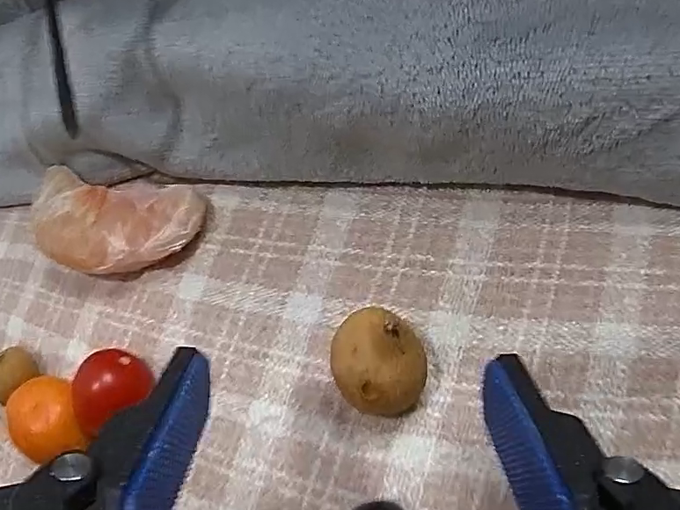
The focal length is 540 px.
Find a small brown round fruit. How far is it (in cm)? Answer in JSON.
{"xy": [374, 356], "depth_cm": 13.6}
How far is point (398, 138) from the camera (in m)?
0.16
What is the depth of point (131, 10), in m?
0.18
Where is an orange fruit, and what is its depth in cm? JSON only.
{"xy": [41, 423], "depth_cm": 16.5}
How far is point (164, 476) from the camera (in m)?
0.08
